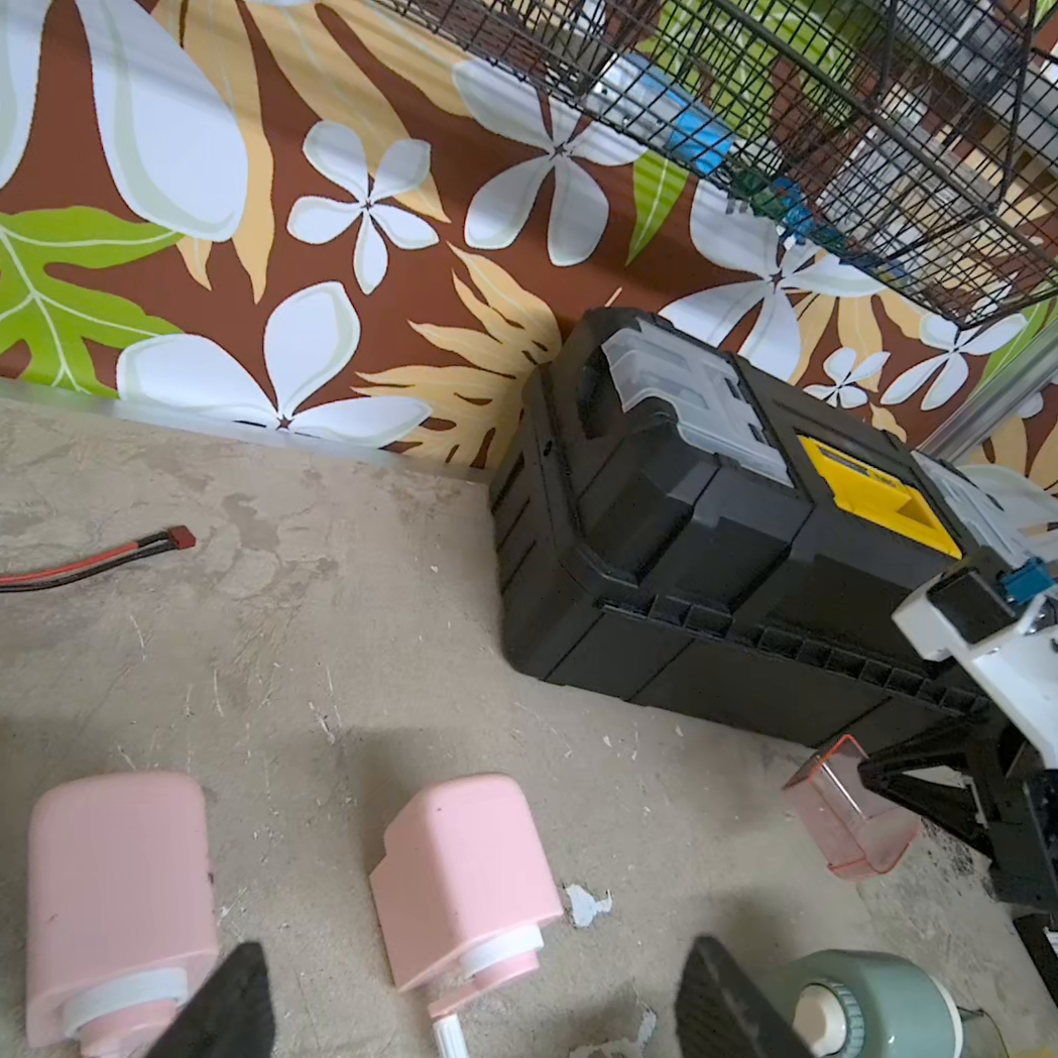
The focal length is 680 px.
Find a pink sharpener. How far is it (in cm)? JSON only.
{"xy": [463, 879], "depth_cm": 27.0}
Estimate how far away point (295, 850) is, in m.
0.325
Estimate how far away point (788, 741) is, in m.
0.550
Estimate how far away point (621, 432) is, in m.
0.381
